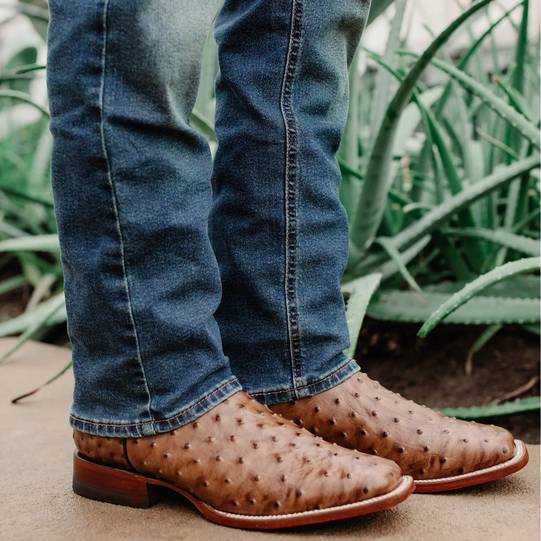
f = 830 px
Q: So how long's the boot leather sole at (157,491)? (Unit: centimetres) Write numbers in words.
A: Twenty-nine centimetres.
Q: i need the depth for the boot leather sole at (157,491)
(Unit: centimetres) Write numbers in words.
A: Seventy-five centimetres.
